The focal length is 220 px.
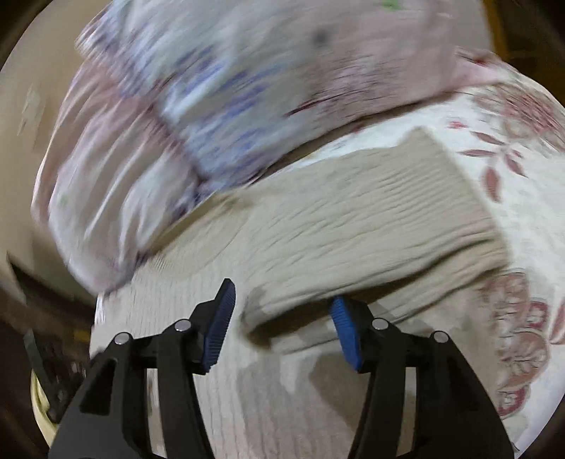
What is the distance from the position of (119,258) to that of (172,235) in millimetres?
143

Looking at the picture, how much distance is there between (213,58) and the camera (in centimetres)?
15.6

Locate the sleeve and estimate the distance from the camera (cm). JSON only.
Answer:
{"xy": [353, 229], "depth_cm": 13.5}

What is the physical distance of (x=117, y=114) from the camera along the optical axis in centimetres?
19.5

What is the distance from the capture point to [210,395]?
0.429 feet

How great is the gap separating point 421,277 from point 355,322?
55 millimetres

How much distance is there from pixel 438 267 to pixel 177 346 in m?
0.131

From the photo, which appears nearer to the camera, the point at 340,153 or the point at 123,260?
the point at 340,153

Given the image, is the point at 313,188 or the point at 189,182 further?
the point at 189,182

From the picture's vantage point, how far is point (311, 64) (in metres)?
0.162

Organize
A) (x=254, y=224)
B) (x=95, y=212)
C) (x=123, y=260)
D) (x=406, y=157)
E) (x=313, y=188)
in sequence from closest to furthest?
(x=406, y=157) < (x=313, y=188) < (x=254, y=224) < (x=95, y=212) < (x=123, y=260)

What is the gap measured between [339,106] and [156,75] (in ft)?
0.709

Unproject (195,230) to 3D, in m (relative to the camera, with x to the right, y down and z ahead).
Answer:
(-0.111, -0.001, 0.263)

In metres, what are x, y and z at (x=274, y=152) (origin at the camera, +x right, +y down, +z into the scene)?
(-0.009, -0.091, 0.242)

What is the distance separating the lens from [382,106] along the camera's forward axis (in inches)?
7.54

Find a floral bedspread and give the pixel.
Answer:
(522,176)

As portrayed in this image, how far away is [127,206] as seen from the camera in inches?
9.91

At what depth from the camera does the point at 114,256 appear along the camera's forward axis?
11.94 inches

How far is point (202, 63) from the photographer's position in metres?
0.161
